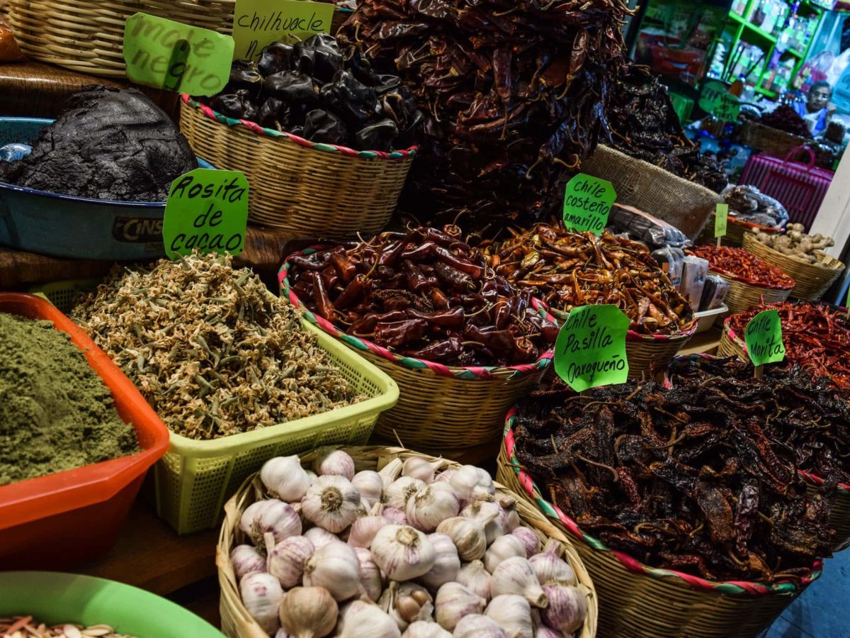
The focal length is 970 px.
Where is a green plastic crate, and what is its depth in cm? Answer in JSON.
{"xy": [247, 451], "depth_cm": 95.1}
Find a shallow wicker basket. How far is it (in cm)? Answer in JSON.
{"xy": [438, 393], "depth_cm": 115.4}
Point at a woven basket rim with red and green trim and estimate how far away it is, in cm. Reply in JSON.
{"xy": [635, 563], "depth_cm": 104.0}
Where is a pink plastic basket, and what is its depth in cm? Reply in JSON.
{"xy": [790, 183], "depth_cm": 377.9}
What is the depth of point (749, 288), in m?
2.10
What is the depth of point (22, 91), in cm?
125.6
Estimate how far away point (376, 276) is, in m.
1.28
